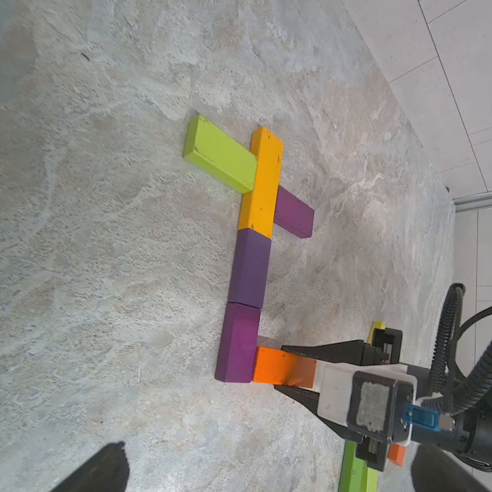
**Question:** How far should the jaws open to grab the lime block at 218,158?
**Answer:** About 3.4 cm.

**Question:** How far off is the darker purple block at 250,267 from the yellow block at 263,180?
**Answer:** About 7.4 cm.

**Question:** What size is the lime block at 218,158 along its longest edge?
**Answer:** About 6.3 cm.

